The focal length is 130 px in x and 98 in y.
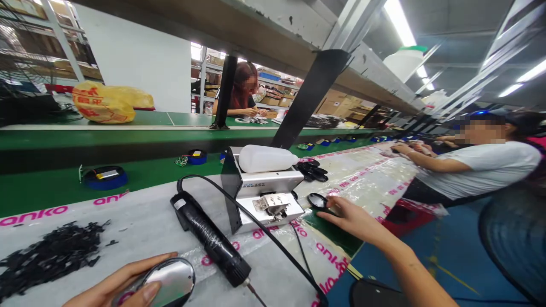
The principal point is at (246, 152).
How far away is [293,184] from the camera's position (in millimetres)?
267

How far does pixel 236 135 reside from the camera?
0.678 m

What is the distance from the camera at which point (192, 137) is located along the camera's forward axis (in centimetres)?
57.6

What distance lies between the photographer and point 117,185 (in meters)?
0.295

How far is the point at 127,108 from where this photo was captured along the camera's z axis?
1.795ft

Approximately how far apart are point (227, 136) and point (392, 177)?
2.782 feet

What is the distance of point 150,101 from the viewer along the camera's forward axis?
1.945ft

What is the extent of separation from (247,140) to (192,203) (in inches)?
18.24

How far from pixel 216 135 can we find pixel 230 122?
1.110 ft

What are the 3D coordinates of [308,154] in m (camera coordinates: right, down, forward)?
(0.371, 0.013, 0.797)

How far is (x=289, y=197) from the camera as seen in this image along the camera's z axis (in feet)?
0.903

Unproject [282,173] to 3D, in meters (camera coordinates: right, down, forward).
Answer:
(0.066, 0.052, 0.243)

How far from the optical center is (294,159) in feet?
0.841

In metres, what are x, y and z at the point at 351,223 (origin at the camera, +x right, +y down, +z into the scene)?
(0.220, 0.197, 0.280)

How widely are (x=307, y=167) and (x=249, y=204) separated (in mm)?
361

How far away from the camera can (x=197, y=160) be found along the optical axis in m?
0.417

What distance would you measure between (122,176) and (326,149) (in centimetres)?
103.5
